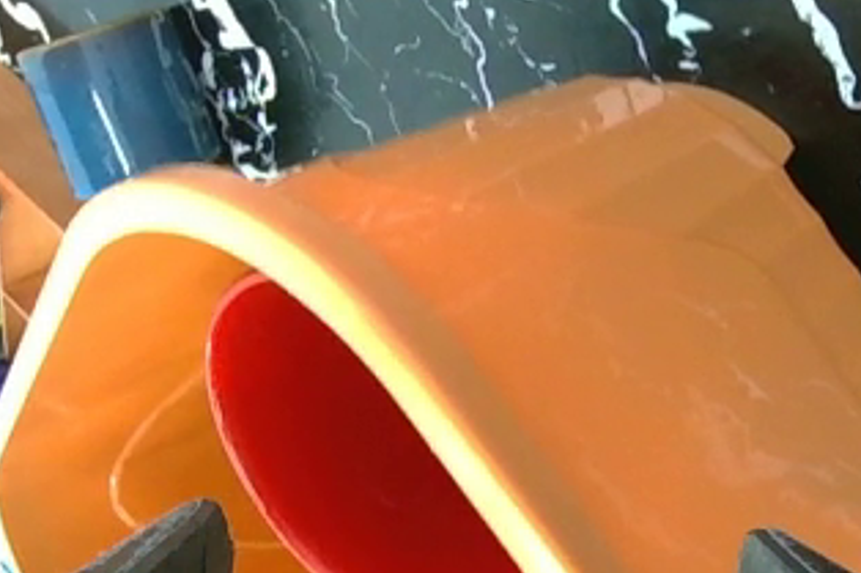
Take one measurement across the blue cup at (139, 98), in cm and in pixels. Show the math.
Real size ≈ 6.2 cm
Edge pixels: (46, 127), (196, 81)
Size in the image = √((196 - 46)² + (127 - 81)²) = 157 px
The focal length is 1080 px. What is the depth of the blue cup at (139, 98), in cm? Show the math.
Distance = focal length · real size / size in the image = 1080 · 6.2 / 157 = 42.6 cm
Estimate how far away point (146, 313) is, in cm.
28.4
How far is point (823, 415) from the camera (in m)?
0.234
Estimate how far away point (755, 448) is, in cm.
21.3
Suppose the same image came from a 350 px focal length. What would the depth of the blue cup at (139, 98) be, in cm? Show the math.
Distance = focal length · real size / size in the image = 350 · 6.2 / 157 = 13.8 cm
